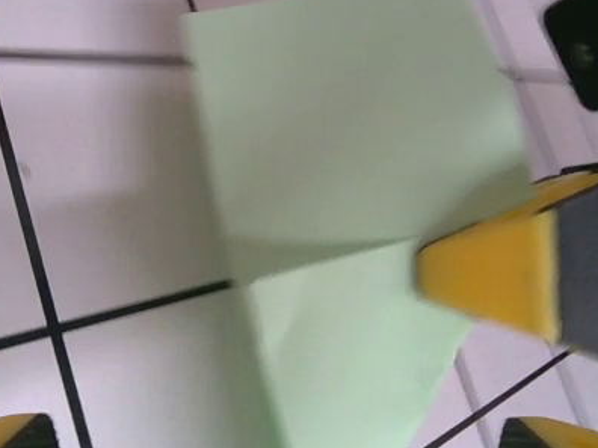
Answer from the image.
* **distance from camera to point <479, 207>:** 7.1 in
* **point-to-point distance point <139, 186>–point <165, 285>:** 1.6 in
* **depth to point <476, 426>:** 12.2 in
* **point <382, 406> depth value:** 7.0 in
* **point <331, 174> vs point <165, 285> farther:** point <165, 285>
* **point <139, 186> depth estimate:** 9.0 in
* **point <83, 300> depth value:** 7.9 in
